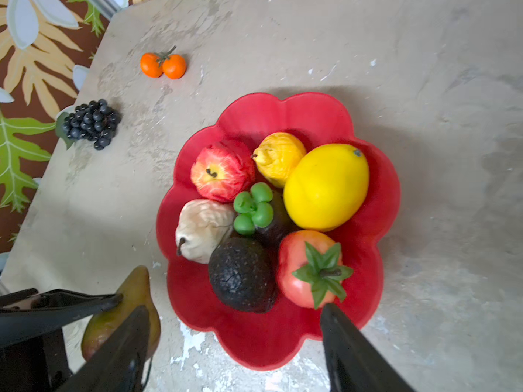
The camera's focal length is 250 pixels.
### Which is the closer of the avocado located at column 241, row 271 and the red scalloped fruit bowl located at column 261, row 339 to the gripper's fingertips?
the avocado

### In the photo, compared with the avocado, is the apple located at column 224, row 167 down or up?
up

